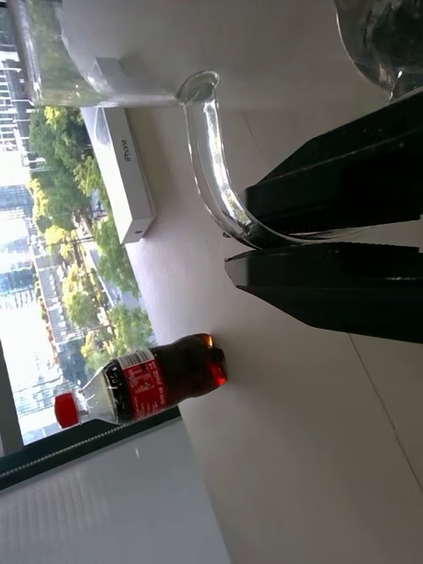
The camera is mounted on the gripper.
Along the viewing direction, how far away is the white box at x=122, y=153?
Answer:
It's roughly 42.1 centimetres from the lens.
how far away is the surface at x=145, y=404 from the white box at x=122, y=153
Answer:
approx 29.0 centimetres
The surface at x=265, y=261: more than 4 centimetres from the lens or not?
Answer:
Yes.
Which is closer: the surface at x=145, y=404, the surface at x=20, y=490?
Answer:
That's the surface at x=145, y=404.
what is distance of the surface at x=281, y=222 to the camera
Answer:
I'd say 7.3 centimetres.
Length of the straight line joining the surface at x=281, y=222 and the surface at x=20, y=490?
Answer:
About 72.3 centimetres, straight-line.
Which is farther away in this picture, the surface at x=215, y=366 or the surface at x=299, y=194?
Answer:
My answer is the surface at x=215, y=366.
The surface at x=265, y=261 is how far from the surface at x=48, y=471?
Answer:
70.4 centimetres or so.
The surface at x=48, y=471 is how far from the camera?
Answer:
59.9 centimetres.
